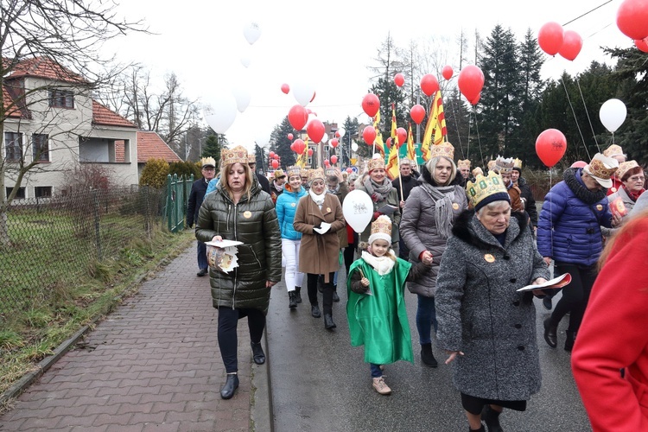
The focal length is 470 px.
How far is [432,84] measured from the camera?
1445 cm

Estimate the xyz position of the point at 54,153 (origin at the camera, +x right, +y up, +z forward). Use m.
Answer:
(-16.65, 3.88, 29.11)

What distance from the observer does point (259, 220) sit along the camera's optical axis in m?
4.09

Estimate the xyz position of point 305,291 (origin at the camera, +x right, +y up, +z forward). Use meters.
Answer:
(-0.32, -1.32, 8.22)

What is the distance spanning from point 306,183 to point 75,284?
5509mm

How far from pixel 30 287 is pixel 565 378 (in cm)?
617

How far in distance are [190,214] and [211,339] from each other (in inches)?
151

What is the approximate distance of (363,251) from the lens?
457 centimetres

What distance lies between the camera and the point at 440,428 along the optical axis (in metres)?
3.56

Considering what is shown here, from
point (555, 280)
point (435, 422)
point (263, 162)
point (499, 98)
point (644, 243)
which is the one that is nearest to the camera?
point (644, 243)

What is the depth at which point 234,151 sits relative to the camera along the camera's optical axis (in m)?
4.20

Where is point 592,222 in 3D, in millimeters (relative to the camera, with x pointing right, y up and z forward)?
(2771, -67, 4859)

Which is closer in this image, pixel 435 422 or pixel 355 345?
pixel 435 422

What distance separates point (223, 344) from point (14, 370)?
1.93 m

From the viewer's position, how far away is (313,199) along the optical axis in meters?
6.42

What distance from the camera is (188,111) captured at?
188 feet

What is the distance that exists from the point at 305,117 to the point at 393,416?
1168cm

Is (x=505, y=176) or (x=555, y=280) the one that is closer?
(x=555, y=280)

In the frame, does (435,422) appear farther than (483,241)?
Yes

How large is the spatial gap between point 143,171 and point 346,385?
1013 inches

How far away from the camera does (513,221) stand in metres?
2.97

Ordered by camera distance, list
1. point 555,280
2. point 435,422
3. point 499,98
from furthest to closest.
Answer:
point 499,98
point 435,422
point 555,280

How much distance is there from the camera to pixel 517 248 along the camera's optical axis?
113 inches
